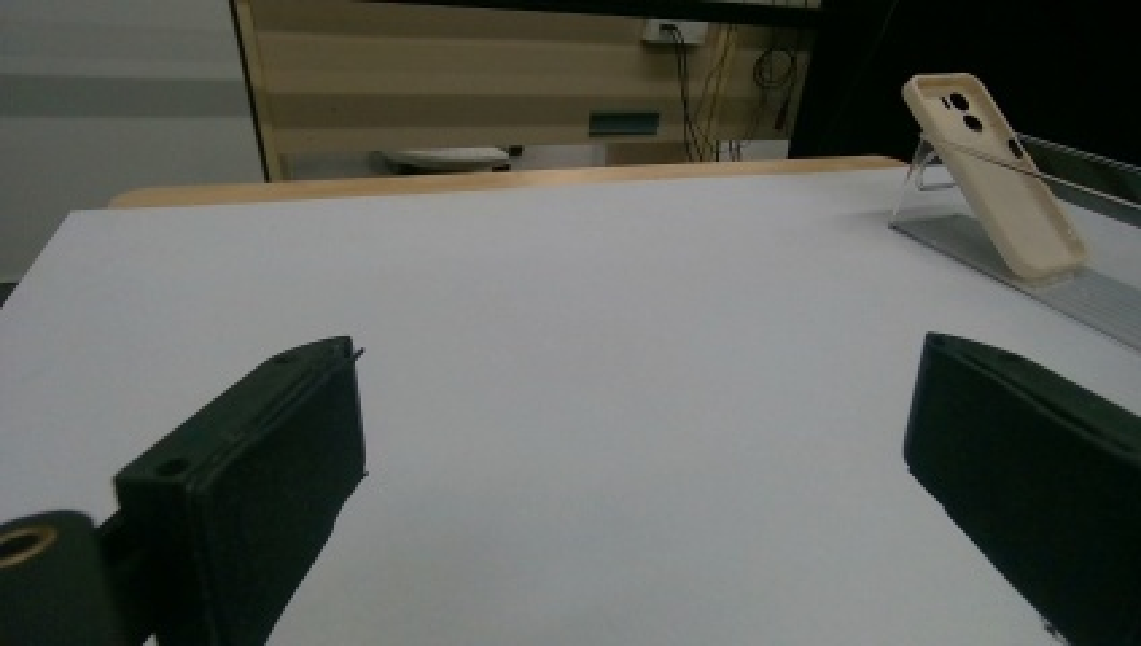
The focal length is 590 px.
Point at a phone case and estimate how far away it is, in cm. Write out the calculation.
Position in the image: (956, 114)
Endpoints: (933, 77), (1057, 273)
Size in the image = √((1057 - 933)² + (273 - 77)²) = 232 px
Real size ≈ 17.3 cm
Depth = focal length × real size / size in the image = 590 × 17.3 / 232 = 44.0 cm
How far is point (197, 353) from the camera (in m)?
0.254
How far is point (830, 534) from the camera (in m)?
0.203
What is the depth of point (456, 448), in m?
0.222
